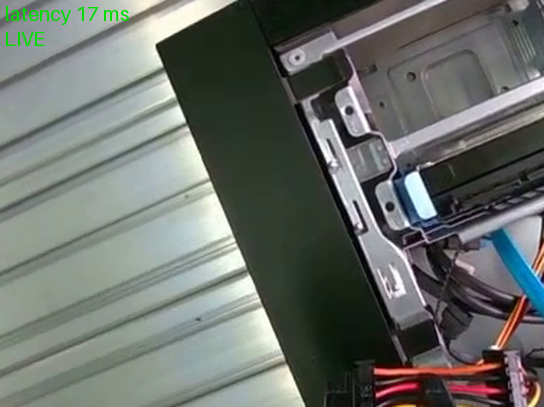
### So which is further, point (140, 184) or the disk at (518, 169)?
point (140, 184)

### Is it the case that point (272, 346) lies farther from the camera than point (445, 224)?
yes

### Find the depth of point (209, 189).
38 centimetres

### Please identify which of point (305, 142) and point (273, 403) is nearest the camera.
point (305, 142)

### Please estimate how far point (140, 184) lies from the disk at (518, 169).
26 centimetres

